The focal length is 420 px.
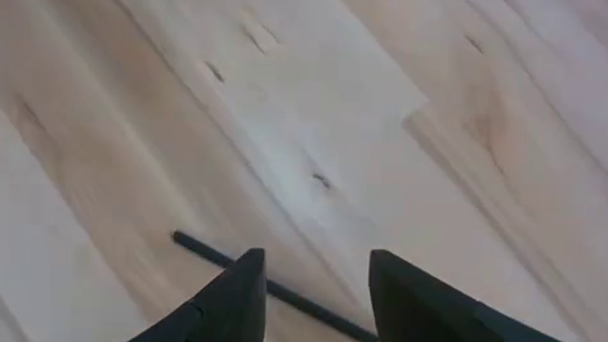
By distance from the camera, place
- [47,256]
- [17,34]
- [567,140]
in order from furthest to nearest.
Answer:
[567,140] > [17,34] > [47,256]

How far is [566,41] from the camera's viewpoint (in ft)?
0.82

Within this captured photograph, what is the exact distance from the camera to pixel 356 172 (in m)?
0.21

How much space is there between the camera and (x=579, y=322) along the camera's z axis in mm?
205

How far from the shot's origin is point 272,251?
19.2cm

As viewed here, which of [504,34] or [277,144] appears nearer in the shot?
[277,144]

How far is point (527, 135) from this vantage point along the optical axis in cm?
22.9

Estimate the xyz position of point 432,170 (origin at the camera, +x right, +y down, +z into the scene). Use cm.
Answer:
(6.4, 0.0, 21.5)

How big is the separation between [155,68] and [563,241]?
223 millimetres

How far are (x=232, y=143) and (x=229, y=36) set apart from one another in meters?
0.06

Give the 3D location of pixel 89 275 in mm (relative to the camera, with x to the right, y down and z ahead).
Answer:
(-95, 46, 177)

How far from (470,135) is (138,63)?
0.17 m

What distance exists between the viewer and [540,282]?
208 mm

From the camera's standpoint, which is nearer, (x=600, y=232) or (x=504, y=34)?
(x=600, y=232)

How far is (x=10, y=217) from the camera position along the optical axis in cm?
17.8

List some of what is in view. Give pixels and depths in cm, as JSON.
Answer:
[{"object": "thin dark brush handle", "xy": [284, 295], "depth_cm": 18.7}]

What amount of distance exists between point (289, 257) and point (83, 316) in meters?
0.09

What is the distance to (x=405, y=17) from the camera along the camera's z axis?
23.7 centimetres
